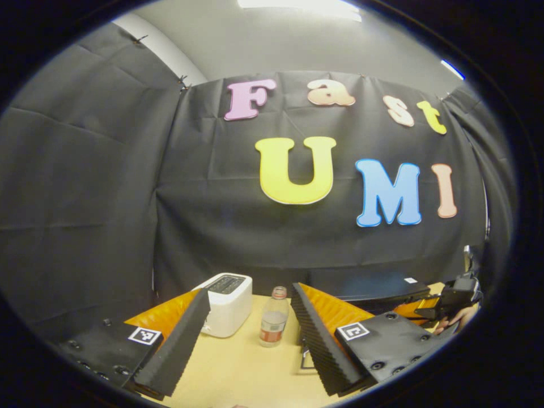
Compute the depth of the point at (130, 121) in camera coordinates. Use inches. Round it. Return JSON.
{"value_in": 23}
Compare the depth of the point at (237, 233) and the point at (326, 301); which is closer to the camera? Return JSON.
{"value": "point at (326, 301)"}
Seen from the camera, which is farther off, the point at (314, 120) or the point at (110, 195)? Return JSON.
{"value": "point at (314, 120)"}
The point at (174, 256) — depth (inches)? Round it. Return JSON.
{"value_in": 30}
The point at (326, 168) is how far from the camera (inches)? Round it. Return JSON.
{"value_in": 29}
Length of the straight line joining the point at (237, 233) and the point at (110, 195) (inches)? Round it. Return JSON.
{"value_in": 23}
